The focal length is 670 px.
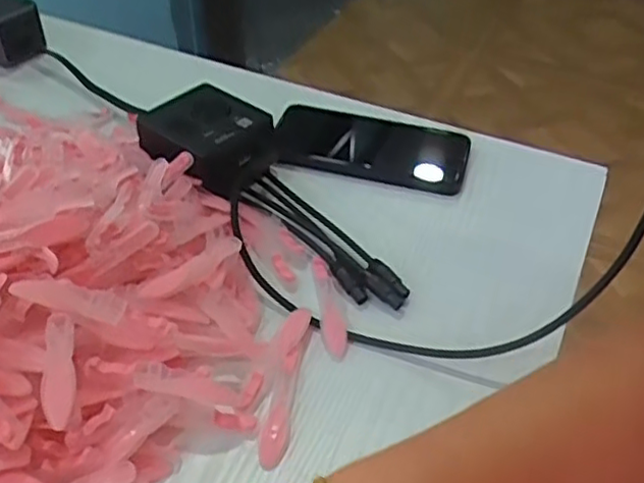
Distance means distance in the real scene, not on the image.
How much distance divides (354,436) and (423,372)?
5.9 centimetres

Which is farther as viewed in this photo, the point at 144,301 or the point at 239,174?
the point at 239,174

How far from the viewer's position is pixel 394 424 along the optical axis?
37.0cm

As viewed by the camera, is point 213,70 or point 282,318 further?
point 213,70

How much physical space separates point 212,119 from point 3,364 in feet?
0.76

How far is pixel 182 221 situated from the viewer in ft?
1.40

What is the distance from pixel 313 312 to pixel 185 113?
0.610ft

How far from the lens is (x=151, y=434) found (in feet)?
1.12

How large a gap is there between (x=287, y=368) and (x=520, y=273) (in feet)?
0.63

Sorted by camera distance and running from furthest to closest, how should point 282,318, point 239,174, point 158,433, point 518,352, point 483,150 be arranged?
point 483,150
point 239,174
point 282,318
point 518,352
point 158,433

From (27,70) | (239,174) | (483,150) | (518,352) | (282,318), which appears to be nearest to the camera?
(518,352)

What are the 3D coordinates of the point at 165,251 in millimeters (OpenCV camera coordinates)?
(-98, 6, 418)

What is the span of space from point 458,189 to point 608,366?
23.6 centimetres

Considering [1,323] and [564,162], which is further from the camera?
[564,162]

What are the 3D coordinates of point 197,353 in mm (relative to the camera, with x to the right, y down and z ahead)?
(-69, 61, 369)

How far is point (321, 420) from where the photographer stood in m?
0.37

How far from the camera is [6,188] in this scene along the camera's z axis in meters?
0.41

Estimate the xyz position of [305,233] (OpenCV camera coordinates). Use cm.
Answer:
(-1.1, -0.5, 45.6)

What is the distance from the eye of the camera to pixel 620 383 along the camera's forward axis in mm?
297

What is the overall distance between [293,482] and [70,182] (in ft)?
0.76

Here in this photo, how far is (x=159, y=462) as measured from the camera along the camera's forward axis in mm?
337

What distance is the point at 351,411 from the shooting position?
37.3cm

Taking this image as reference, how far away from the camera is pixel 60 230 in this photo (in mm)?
376
